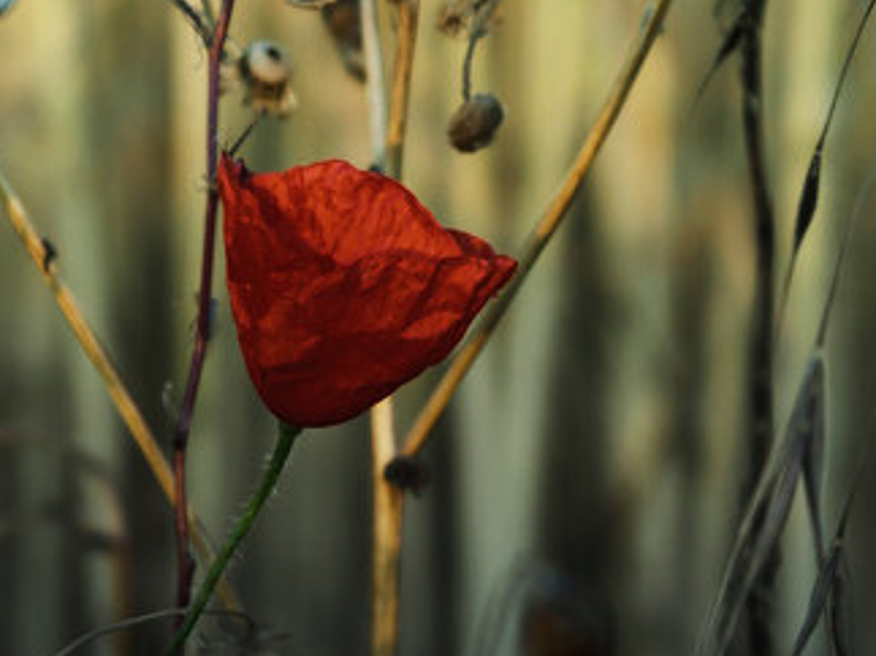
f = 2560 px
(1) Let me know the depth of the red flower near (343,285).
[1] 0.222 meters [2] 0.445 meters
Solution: [2] 0.445 meters
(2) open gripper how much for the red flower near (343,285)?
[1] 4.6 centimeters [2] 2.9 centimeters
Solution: [1] 4.6 centimeters
